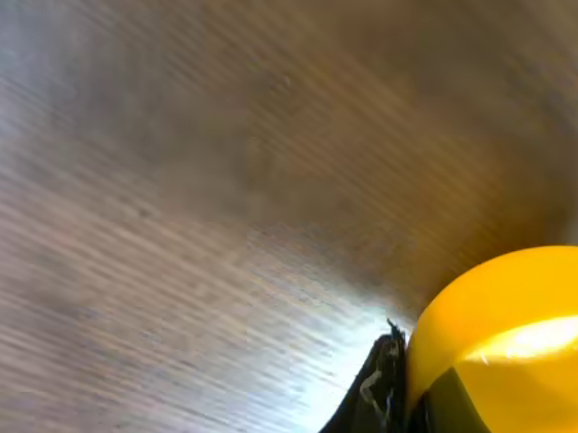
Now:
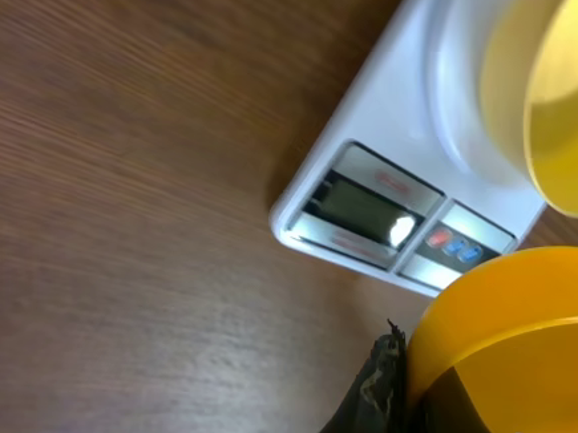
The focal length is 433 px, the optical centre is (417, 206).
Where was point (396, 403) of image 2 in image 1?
on the gripper
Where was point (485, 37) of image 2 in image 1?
out of view
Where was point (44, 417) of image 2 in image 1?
out of view
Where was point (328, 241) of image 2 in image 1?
out of view
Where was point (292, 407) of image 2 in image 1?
out of view
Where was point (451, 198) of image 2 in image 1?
out of view
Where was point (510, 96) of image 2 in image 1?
out of view
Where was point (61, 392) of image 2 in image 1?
out of view
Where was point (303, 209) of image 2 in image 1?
out of view
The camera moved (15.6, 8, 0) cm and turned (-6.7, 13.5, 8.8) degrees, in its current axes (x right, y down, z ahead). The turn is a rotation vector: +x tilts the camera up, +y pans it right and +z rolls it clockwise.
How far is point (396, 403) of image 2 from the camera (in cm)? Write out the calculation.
Match in image 1: it moves with the camera, so can't triangulate
Estimated depth ≈ 6.7 cm
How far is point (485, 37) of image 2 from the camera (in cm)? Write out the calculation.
Match in image 1: out of view, so can't triangulate
Estimated depth ≈ 18.8 cm
